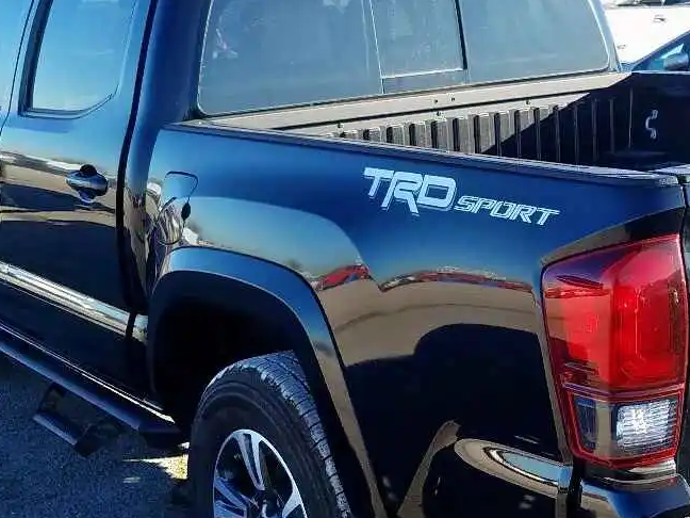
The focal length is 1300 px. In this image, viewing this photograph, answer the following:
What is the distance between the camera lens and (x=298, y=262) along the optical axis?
3.22 metres

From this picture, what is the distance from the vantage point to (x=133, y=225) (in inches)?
158

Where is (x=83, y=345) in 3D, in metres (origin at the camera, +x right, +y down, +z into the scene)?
(-0.89, 0.30, 4.56)

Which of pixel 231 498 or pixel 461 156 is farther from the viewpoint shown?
pixel 231 498

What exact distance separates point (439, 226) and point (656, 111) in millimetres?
2183

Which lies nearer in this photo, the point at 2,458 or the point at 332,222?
the point at 332,222

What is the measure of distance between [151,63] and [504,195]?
1643 mm

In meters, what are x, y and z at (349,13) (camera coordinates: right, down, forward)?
(0.02, -0.80, 4.28)

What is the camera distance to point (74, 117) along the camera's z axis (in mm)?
4377

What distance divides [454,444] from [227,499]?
1.07 metres

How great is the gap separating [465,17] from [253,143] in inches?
54.8

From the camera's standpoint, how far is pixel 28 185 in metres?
4.67

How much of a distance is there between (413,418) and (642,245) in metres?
0.72

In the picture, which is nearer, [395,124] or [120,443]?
[395,124]

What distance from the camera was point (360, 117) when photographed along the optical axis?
4.21m

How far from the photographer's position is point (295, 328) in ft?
10.6

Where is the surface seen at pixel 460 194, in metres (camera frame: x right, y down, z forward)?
(0.25, -0.14, 2.77)

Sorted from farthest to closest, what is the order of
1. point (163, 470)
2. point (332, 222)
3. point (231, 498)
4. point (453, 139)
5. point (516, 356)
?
point (163, 470), point (453, 139), point (231, 498), point (332, 222), point (516, 356)

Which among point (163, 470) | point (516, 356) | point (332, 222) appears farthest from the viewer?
point (163, 470)

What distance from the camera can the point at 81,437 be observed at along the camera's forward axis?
4523mm

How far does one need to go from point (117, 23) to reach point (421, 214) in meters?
1.77

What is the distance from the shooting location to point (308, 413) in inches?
128

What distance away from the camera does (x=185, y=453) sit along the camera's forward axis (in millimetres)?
5025
